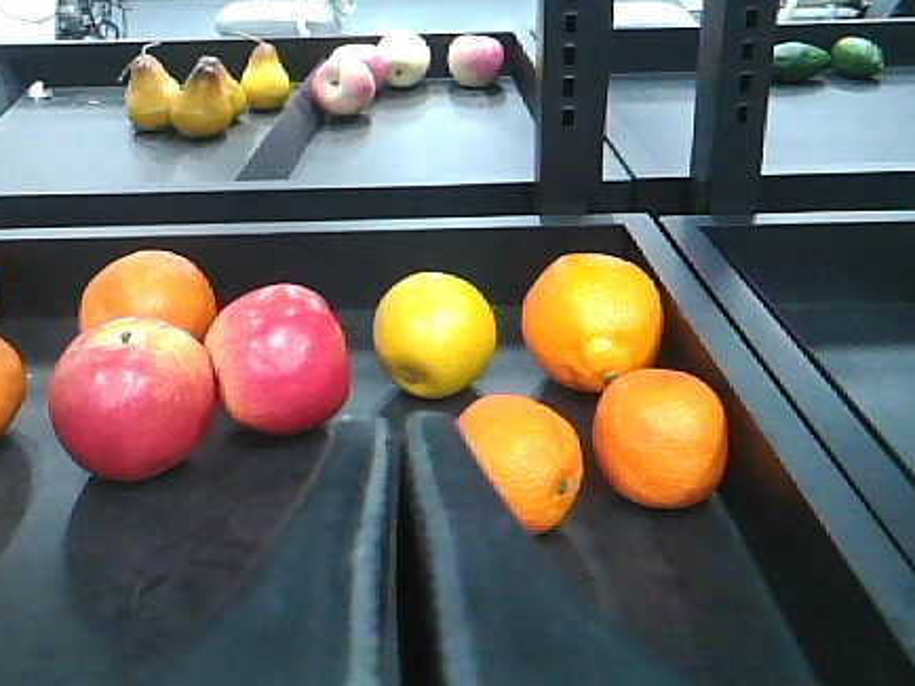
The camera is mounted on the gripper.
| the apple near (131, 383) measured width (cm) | 9 |
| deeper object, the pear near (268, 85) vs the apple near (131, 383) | pear |
